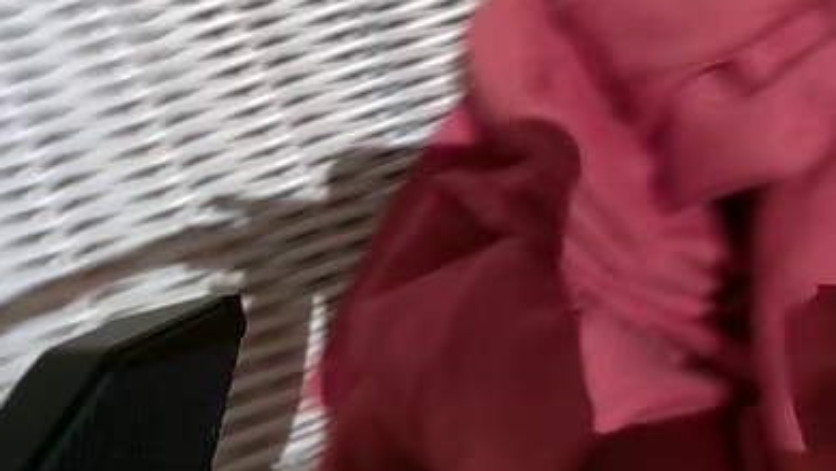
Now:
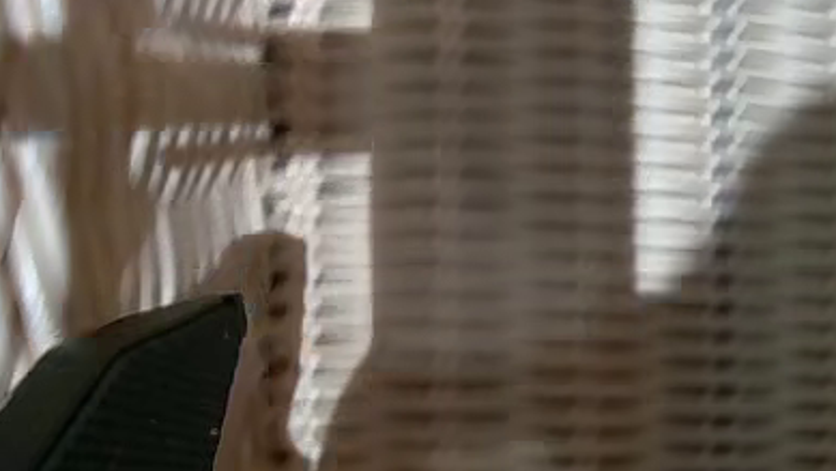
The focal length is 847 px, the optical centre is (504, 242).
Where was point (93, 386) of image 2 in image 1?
on the gripper
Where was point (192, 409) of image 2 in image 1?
on the gripper
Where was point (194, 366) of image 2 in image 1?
on the gripper
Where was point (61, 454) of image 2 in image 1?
on the gripper
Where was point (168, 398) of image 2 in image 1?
on the gripper
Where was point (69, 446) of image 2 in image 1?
on the gripper
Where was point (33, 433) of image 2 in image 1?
on the gripper
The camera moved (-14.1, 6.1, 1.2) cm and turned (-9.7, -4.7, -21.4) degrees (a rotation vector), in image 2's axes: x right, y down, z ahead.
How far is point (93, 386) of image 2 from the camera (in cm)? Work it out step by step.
Match in image 1: it moves with the camera, so can't triangulate
Depth by eye: about 7.7 cm
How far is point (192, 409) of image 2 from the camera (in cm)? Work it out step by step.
Match in image 1: it moves with the camera, so can't triangulate
Depth by eye: about 9.5 cm
